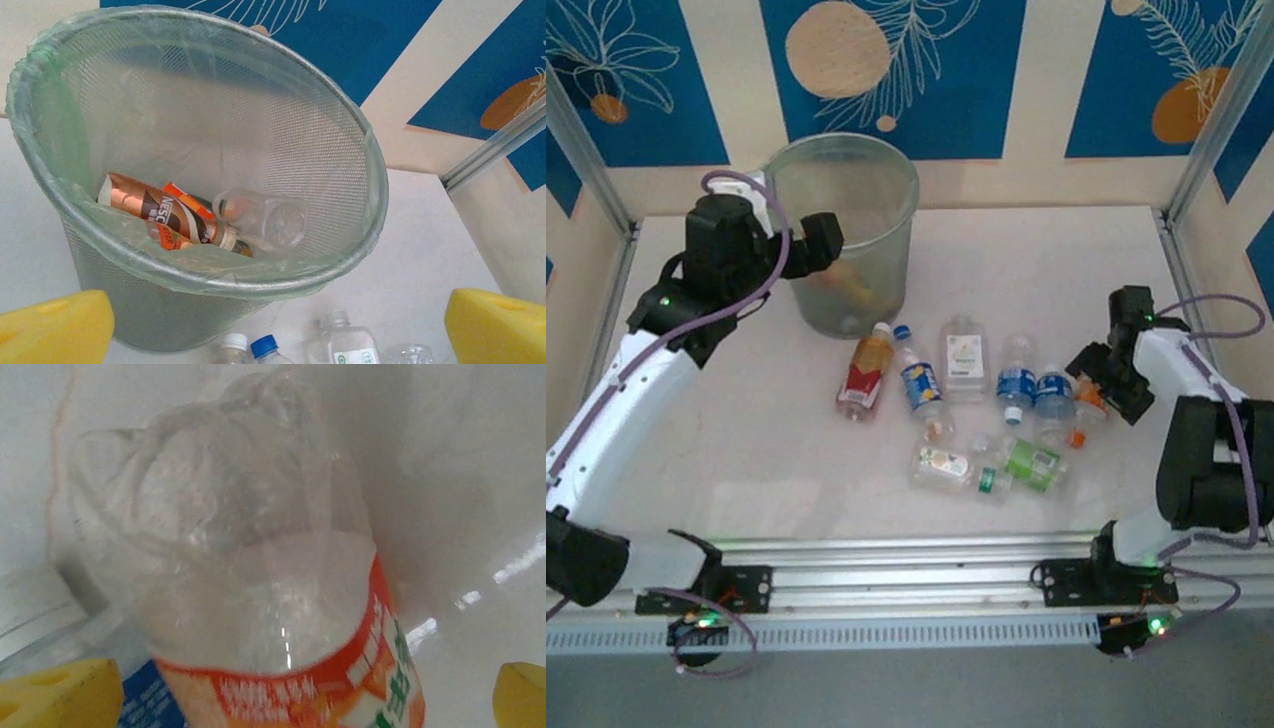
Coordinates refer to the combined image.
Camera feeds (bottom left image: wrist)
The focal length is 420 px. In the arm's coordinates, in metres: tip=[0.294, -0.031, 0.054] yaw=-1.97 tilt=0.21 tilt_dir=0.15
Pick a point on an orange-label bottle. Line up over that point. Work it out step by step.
Orange-label bottle: pixel (281, 624)
Where the gripper would land: (307, 680)
Offset right in the picture ≈ -0.002 m
Offset up in the picture ≈ 0.024 m
Picture right, in the arm's axes = (cos(yaw), sin(yaw)) = (cos(-1.97), sin(-1.97)) = (-0.389, -0.921)
Picture up, in the arm's axes = (-sin(yaw), cos(yaw)) = (0.921, -0.389)
Move = offset right * picture right + offset up * picture up = -0.002 * (-0.389, -0.921) + 0.024 * (0.921, -0.389) = (0.023, -0.007) m
Target = tip + move = (0.294, -0.031) + (0.023, -0.007) = (0.317, -0.038) m
Distance to move = sqrt(0.023^2 + (-0.007)^2) = 0.024 m
Lined up to begin with (within 0.02 m)? 0.024 >= 0.02, so no
